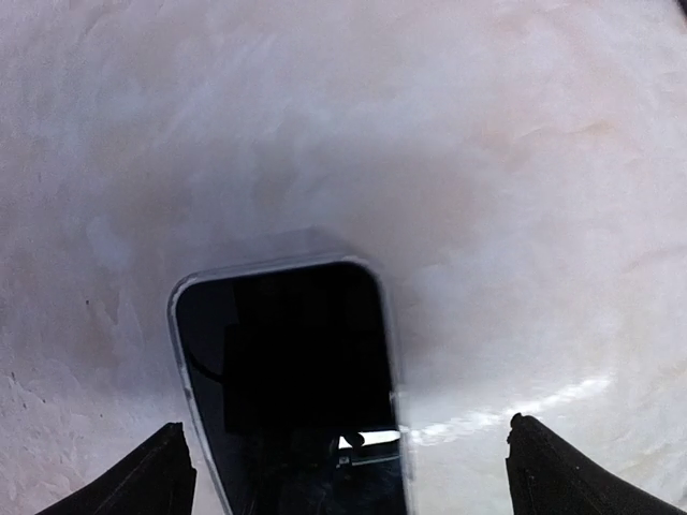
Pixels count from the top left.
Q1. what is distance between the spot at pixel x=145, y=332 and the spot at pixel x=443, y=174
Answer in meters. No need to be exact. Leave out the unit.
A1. 0.13

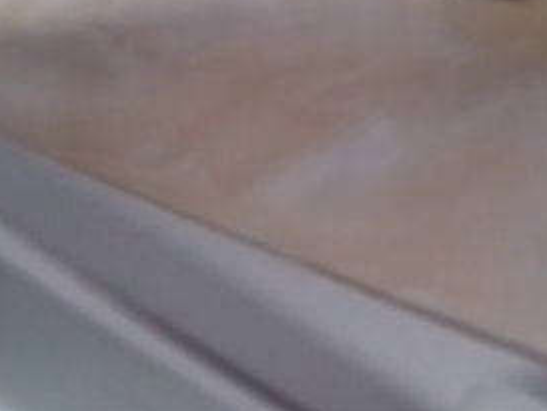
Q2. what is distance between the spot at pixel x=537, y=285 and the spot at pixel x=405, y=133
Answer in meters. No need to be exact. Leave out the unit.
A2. 0.03

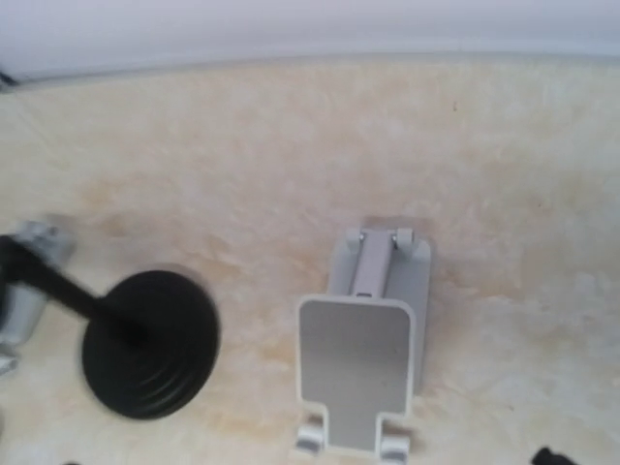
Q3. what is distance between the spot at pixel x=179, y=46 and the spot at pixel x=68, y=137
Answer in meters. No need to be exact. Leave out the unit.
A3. 0.16

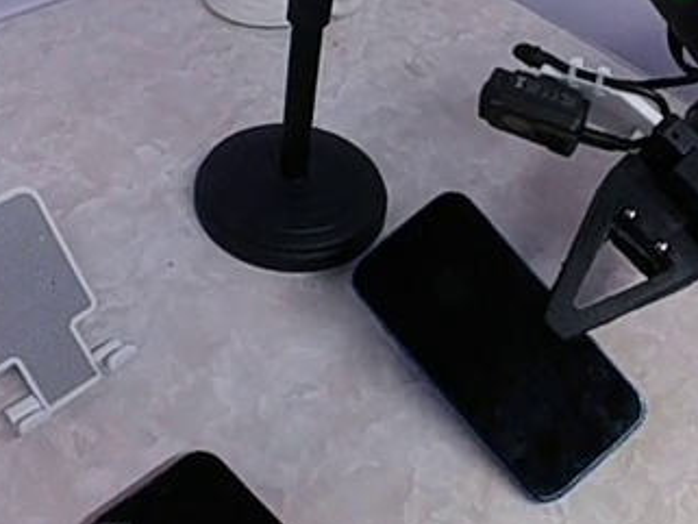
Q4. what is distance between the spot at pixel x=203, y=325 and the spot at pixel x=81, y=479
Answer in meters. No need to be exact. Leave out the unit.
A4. 0.10

